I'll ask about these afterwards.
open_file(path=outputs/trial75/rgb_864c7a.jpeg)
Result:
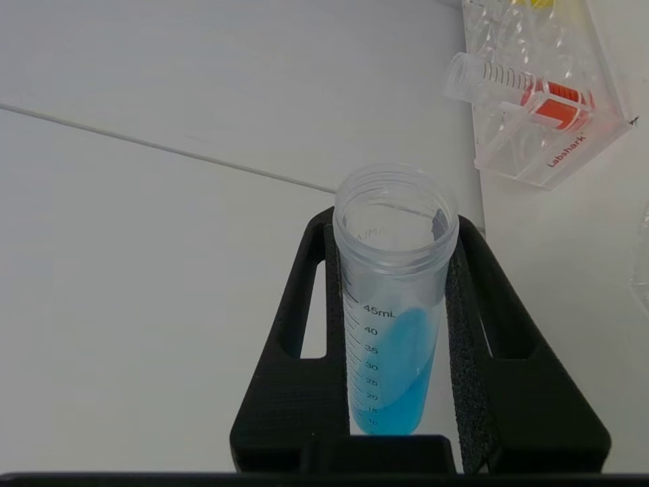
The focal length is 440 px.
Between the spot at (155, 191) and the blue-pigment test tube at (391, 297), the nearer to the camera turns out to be the blue-pigment test tube at (391, 297).
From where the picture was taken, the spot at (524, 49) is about 33 centimetres away.
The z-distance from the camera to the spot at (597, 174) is 32 centimetres.
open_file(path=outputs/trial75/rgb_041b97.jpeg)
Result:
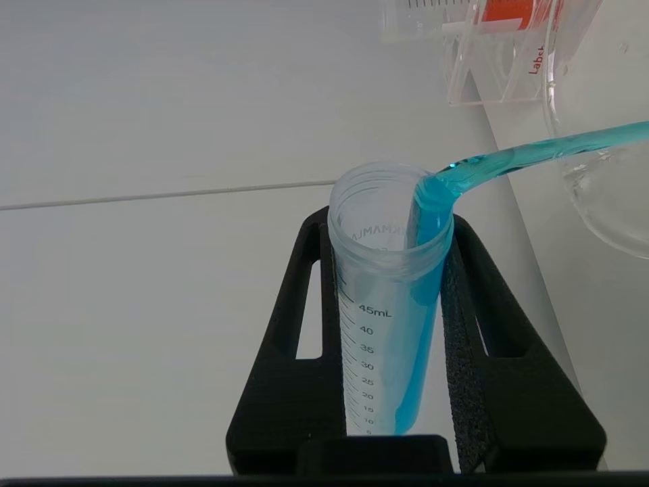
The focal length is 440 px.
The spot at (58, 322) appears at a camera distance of 37 centimetres.
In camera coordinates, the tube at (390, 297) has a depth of 11 centimetres.
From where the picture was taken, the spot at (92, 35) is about 55 centimetres away.
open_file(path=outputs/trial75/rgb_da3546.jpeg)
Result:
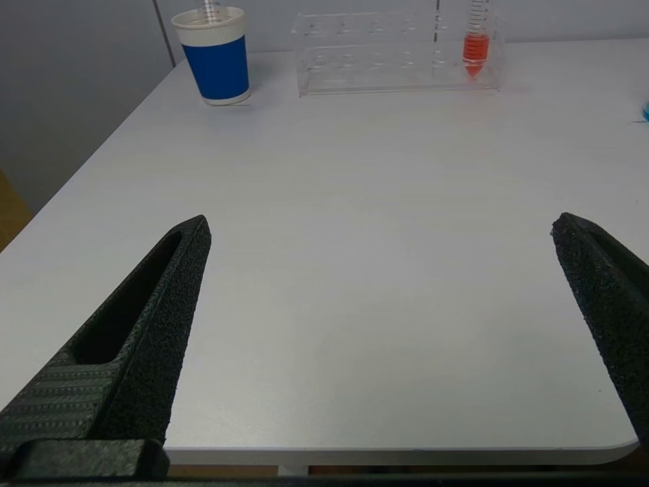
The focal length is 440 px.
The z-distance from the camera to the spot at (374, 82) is 54 centimetres.
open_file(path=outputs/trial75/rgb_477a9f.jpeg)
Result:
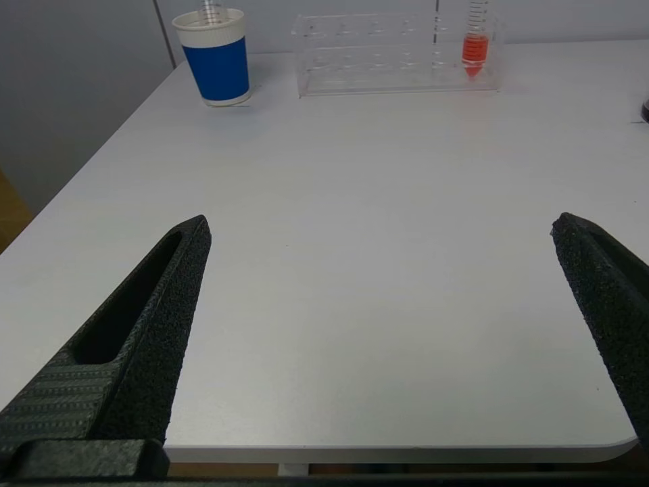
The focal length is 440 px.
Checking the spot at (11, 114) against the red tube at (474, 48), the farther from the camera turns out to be the spot at (11, 114).
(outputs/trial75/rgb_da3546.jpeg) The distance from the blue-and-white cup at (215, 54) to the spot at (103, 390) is 49 centimetres.
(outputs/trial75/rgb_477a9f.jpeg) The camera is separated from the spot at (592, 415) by 21 centimetres.
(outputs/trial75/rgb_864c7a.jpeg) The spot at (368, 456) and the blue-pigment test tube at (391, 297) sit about 6 centimetres from each other.
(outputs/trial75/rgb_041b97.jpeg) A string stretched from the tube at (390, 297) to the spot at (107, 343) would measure 32 centimetres.
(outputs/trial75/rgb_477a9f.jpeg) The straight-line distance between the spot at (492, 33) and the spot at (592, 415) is 45 centimetres.
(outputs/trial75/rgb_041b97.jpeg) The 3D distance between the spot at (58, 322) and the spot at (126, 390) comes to 9 centimetres.
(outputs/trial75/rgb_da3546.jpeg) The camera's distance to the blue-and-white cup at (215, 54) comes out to 49 centimetres.
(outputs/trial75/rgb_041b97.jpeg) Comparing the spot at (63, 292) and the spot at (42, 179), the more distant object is the spot at (42, 179).
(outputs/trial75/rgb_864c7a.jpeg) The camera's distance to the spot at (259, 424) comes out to 7 centimetres.
